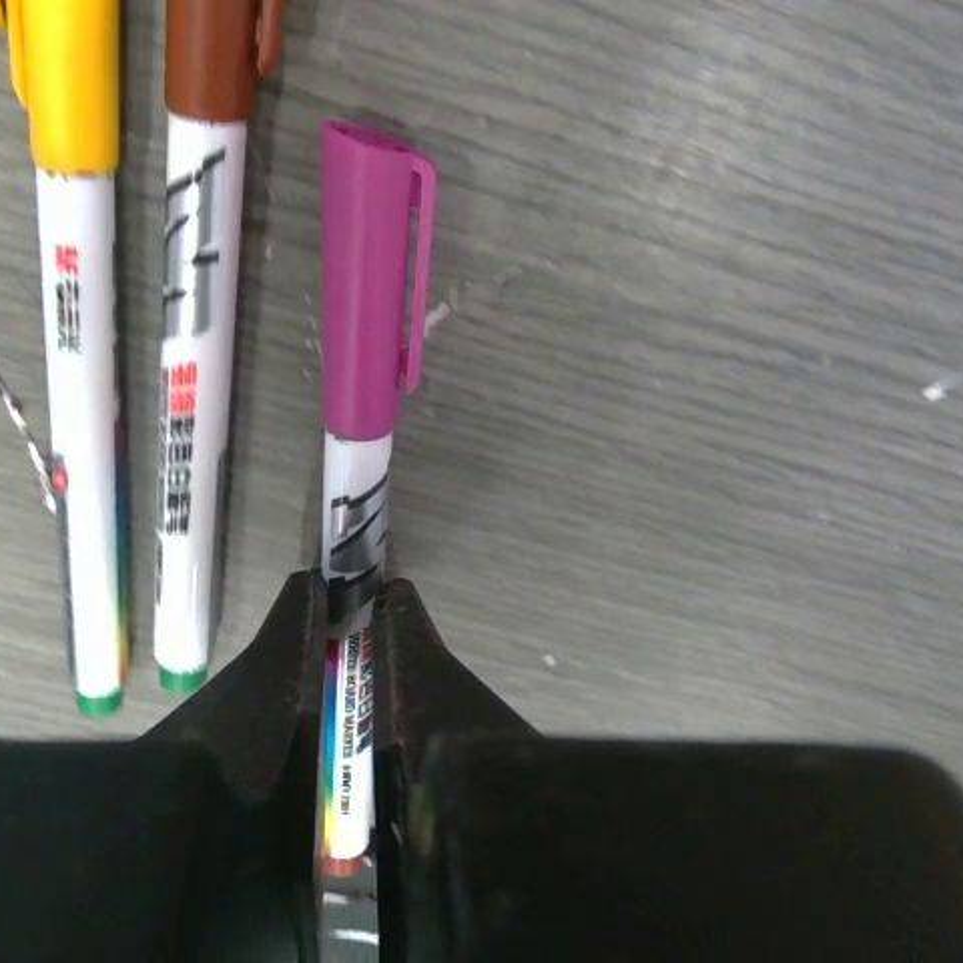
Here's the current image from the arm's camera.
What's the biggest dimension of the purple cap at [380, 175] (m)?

Approx. 0.042 m

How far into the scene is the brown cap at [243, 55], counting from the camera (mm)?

Approx. 105 mm

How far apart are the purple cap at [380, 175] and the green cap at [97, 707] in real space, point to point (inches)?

Approx. 4.3 in

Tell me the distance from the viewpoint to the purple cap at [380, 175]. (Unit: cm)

Approx. 10.9 cm

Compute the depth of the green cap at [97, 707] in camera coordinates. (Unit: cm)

Approx. 16.0 cm

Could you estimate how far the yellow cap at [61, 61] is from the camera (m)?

Approx. 0.104 m

